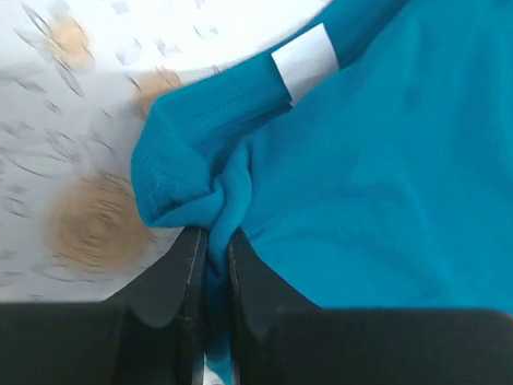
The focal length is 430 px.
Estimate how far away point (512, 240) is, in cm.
20.0
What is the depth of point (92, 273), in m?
0.169
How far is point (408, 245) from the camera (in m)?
0.188
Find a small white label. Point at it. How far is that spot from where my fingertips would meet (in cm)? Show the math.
Where the fingertips would meet: at (214, 229), depth ≈ 14.9 cm
Small white label: at (306, 62), depth ≈ 17.3 cm
Ahead = object depth - fingertip depth = 17.3 - 14.9 = 2.4 cm
Right of the fingertips ≈ 3.7 cm
Down from the fingertips ≈ -6.4 cm
Straight-line distance = sqrt(ahead^2 + right^2 + down^2) = sqrt(2.4^2 + 3.7^2 + (-6.4)^2) = 7.8 cm
